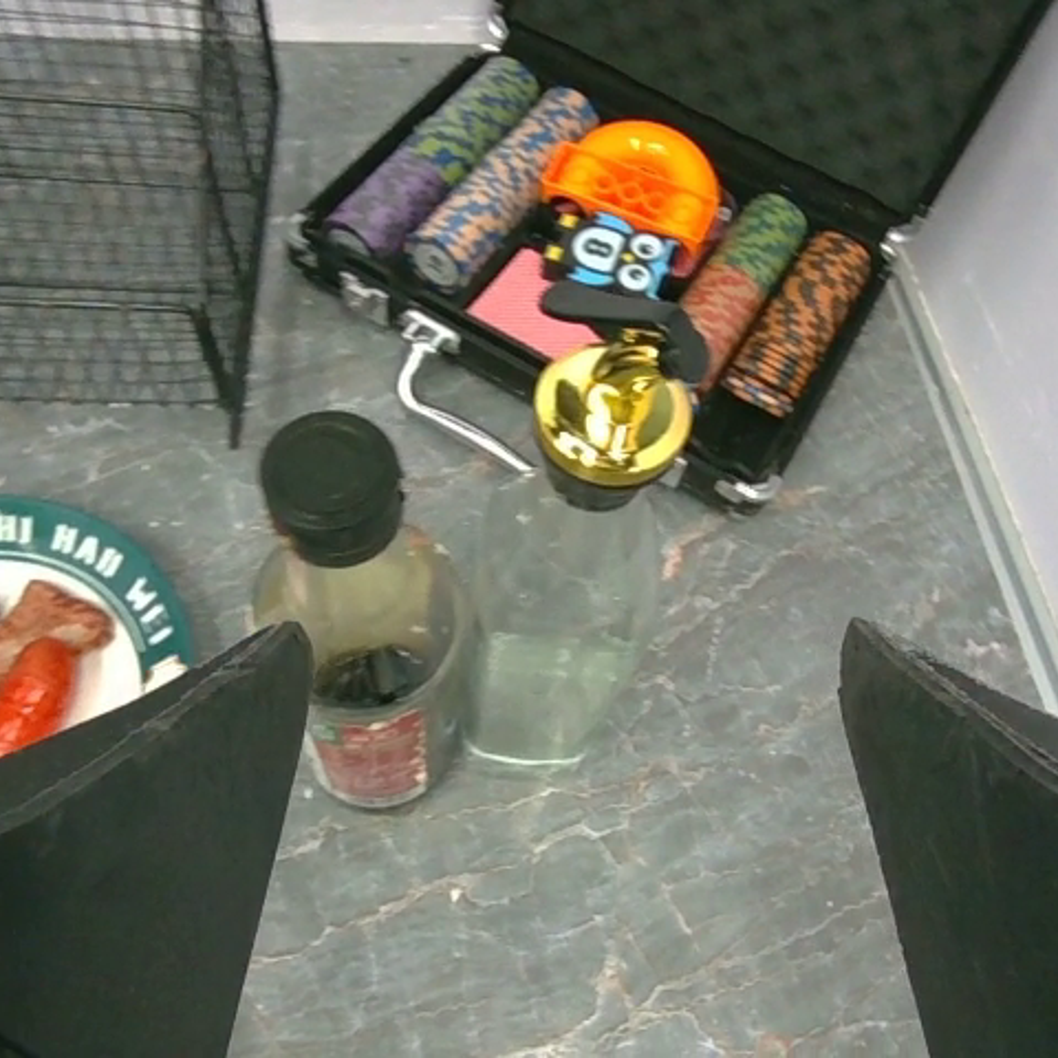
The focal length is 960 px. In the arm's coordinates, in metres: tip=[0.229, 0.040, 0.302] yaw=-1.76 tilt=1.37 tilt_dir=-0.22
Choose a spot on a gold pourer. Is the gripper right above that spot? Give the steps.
Gold pourer: pixel (616, 413)
Going straight down, the gripper lands at: (498, 889)
Error right in the image ≈ 0.012 m
Error up in the image ≈ 0.064 m
Image right, in the arm's axes = (cos(yaw), sin(yaw)) = (cos(-1.76), sin(-1.76)) = (-0.188, -0.982)
Image up, in the arm's axes = (-sin(yaw), cos(yaw)) = (0.982, -0.188)
Move = error right × image right + error up × image up = 0.012 × (-0.188, -0.982) + 0.064 × (0.982, -0.188) = (0.061, -0.024) m
Target = tip + move = (0.229, 0.040) + (0.061, -0.024) = (0.290, 0.016) m
Length of the move = √(0.061² + (-0.024)²) = 0.066 m
Lined up (within 0.02 m)? 0.066 ≥ 0.02, so no
